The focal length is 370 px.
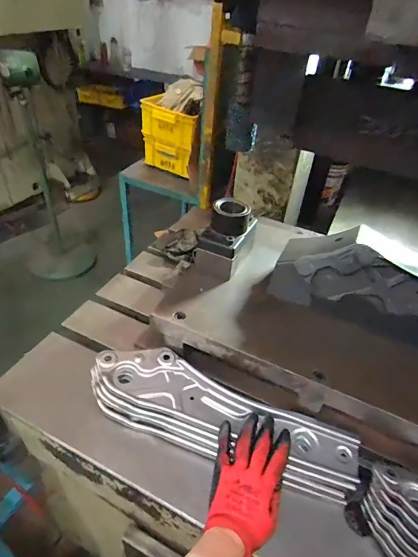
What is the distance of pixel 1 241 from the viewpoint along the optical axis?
230.3 centimetres

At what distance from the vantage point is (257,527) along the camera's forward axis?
1.549ft

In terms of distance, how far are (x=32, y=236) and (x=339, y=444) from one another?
231.2 cm

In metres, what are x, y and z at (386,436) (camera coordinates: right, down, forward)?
(0.289, 0.258, 0.598)

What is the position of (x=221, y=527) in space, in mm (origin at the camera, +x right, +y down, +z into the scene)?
(16, 318, 468)

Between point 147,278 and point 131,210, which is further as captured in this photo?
point 131,210

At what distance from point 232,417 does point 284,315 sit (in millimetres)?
209

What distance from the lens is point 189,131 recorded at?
1491 mm

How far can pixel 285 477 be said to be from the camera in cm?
54.7

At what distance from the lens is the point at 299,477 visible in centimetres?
54.2

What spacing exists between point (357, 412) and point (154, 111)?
1362 millimetres

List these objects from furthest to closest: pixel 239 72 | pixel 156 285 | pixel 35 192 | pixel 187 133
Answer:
pixel 35 192, pixel 187 133, pixel 239 72, pixel 156 285

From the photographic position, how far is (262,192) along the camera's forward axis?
3.506 ft

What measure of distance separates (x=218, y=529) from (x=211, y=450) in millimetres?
111

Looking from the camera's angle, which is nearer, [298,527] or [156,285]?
[298,527]

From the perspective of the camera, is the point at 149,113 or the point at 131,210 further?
the point at 131,210

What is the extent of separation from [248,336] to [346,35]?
22.18 inches

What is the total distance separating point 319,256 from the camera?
0.620 meters

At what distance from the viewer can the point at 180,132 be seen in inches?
59.96

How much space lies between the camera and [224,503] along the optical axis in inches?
19.16

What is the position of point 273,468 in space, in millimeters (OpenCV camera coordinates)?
(90, 264, 509)

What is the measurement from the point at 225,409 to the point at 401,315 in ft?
1.071

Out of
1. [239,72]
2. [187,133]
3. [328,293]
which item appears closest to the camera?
[328,293]
